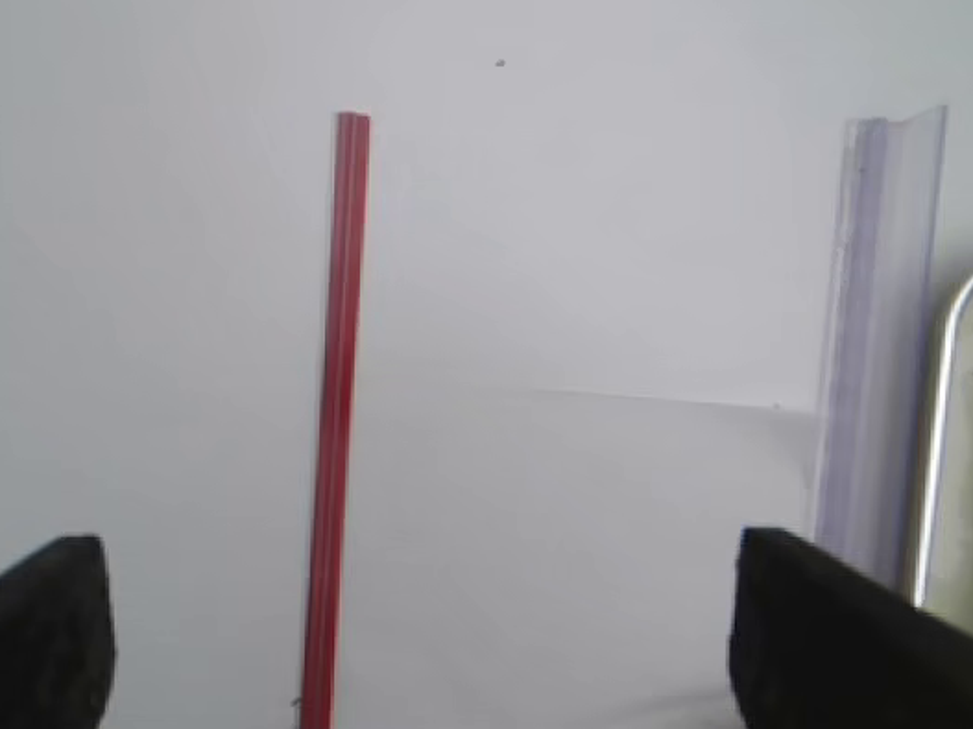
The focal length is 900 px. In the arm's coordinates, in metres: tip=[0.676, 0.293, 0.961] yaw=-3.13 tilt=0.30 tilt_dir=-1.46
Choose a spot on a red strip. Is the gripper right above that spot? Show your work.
Red strip: pixel (340, 447)
Spot straight below the gripper: (432, 429)
Offset right in the image ≈ -0.031 m
Offset up in the image ≈ -0.007 m
Image right, in the arm's axes = (cos(yaw), sin(yaw)) = (cos(-3.13), sin(-3.13)) = (-1.000, -0.012)
Image up, in the arm's axes = (-sin(yaw), cos(yaw)) = (0.012, -1.000)
Move = offset right · image right + offset up · image up = -0.031 · (-1.000, -0.012) + (-0.007) · (0.012, -1.000) = (0.031, 0.007) m
Goal = tip + move = (0.676, 0.293) + (0.031, 0.007) = (0.707, 0.300) m
Distance to move = √(0.031² + 0.007²) = 0.032 m
Lined up (within 0.02 m)? 0.032 ≥ 0.02, so no
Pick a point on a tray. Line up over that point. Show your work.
Tray: pixel (957, 447)
Spot straight below the gripper: (432, 429)
Offset right in the image ≈ 0.168 m
Offset up in the image ≈ -0.006 m
Image right, in the arm's axes = (cos(yaw), sin(yaw)) = (cos(-3.13), sin(-3.13)) = (-1.000, -0.012)
Image up, in the arm's axes = (-sin(yaw), cos(yaw)) = (0.012, -1.000)
Move = offset right · image right + offset up · image up = 0.168 · (-1.000, -0.012) + (-0.006) · (0.012, -1.000) = (-0.168, 0.004) m
Goal = tip + move = (0.676, 0.293) + (-0.168, 0.004) = (0.508, 0.297) m
Distance to move = √((-0.168)² + 0.004²) = 0.168 m
Lined up before the move (within 0.02 m)? 0.168 ≥ 0.02, so no
